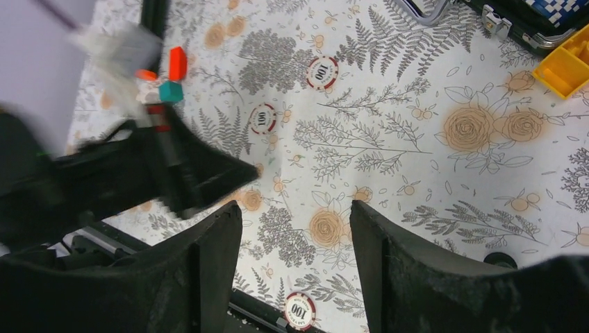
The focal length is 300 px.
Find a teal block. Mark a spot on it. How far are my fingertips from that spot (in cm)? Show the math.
Where the fingertips would meet: pixel (295, 206), depth ≈ 14.9 cm
Teal block: pixel (170, 89), depth ≈ 45.1 cm
Ahead = object depth - fingertip depth = 45.1 - 14.9 = 30.2 cm
Right of the fingertips ≈ -19.1 cm
Down from the fingertips ≈ -13.9 cm
Distance = √(ahead² + right² + down²) = √(30.2² + (-19.1)² + (-13.9)²) = 38.3 cm
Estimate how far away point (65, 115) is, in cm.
70.3
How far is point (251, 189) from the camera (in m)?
0.387
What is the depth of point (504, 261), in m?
0.246
